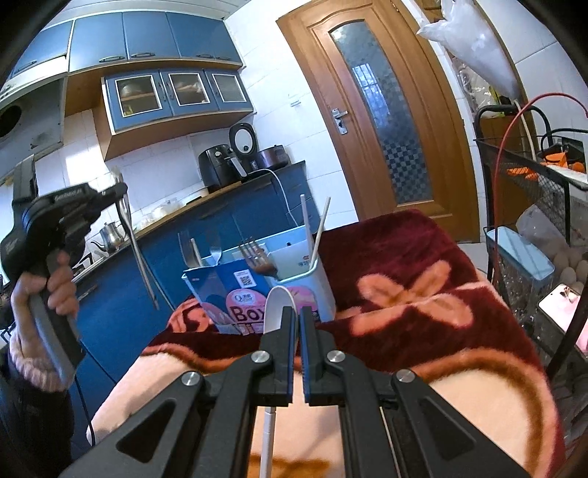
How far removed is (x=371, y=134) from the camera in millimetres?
1189

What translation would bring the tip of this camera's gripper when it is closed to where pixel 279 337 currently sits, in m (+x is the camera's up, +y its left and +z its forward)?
(0.000, 0.008, -0.035)

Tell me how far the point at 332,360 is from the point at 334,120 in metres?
1.499

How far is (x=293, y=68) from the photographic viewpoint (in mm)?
1163

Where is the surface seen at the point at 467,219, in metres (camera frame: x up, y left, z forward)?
(0.233, -1.109, 1.125)

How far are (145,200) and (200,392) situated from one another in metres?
1.397

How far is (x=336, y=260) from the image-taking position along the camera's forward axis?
16.23 inches

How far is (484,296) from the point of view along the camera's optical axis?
18.5 centimetres

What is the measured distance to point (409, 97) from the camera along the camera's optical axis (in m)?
0.952

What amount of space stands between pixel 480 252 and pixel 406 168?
718mm

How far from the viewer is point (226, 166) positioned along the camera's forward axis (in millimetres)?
1216

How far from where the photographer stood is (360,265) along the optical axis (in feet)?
1.184

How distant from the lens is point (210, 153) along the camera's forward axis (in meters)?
1.160

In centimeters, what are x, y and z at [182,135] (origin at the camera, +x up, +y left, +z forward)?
(83.8, 78.6, 127.7)

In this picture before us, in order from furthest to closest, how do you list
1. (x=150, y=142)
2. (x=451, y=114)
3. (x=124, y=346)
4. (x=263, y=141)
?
(x=263, y=141), (x=150, y=142), (x=451, y=114), (x=124, y=346)

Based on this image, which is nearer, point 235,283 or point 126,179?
point 235,283

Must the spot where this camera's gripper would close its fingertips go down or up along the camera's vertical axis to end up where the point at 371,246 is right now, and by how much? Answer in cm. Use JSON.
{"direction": "up", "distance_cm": 5.4}

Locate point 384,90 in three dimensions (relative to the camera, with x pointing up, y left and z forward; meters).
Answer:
(0.985, -0.537, 1.002)

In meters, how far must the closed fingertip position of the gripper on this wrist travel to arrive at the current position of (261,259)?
0.109

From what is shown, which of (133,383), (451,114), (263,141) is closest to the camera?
(133,383)

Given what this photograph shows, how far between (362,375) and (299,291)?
7.52 inches

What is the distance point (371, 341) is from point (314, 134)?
149.3 centimetres

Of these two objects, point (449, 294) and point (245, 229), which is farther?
point (245, 229)

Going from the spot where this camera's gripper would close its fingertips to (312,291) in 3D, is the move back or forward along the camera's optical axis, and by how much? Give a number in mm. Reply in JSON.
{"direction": "forward", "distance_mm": 131}

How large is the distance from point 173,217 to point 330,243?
61.9cm

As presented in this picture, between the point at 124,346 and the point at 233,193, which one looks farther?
the point at 233,193

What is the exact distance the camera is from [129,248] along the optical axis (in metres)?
0.633
